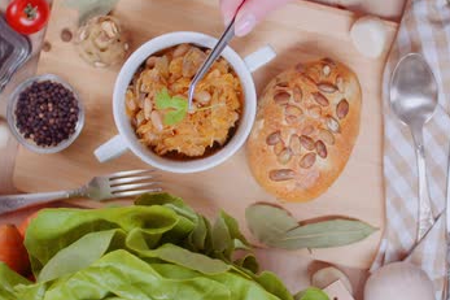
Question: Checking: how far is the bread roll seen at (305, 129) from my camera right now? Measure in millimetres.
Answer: 952 millimetres

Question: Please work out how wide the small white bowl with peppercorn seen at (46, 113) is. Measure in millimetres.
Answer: 72 millimetres

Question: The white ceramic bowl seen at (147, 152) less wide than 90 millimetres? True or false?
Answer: False

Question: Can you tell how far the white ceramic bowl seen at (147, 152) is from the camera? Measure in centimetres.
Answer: 93.9 centimetres

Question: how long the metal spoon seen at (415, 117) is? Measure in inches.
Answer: 6.7 inches

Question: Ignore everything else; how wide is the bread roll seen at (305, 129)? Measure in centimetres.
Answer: 9.2 centimetres

